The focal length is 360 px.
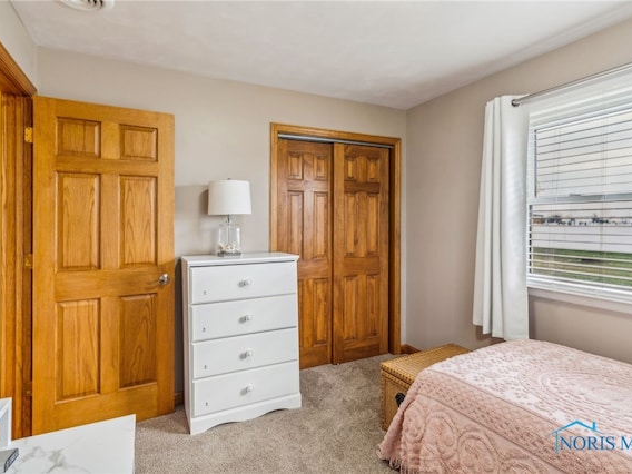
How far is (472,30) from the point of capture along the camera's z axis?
2.09m

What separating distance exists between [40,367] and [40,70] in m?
1.85

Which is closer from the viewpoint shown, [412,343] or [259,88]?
[259,88]

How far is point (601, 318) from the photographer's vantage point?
82.0 inches

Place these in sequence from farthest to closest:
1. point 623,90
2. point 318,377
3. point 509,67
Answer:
point 318,377
point 509,67
point 623,90

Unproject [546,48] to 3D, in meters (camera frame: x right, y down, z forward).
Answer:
(1.48, -1.21, 2.29)

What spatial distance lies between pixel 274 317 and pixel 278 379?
437 millimetres

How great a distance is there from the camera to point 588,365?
5.97 ft

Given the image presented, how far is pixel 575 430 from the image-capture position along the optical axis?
50.3 inches

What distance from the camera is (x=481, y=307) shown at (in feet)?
8.59

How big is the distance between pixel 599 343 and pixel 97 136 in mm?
3302

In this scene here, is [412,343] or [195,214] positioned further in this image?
[412,343]

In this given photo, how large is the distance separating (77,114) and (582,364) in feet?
10.5

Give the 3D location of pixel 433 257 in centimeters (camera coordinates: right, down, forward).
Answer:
(108, 19, 329)

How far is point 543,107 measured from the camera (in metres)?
2.35

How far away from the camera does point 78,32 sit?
6.91 feet

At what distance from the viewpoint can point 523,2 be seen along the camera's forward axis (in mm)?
1824

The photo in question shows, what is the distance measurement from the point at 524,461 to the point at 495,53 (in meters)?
2.33

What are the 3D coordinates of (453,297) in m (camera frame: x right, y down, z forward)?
(1.18, 0.52, 3.09)

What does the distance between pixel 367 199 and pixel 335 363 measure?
5.17 feet

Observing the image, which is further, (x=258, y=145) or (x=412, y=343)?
(x=412, y=343)

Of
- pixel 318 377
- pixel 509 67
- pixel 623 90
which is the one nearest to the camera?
pixel 623 90

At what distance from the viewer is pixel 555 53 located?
229 cm
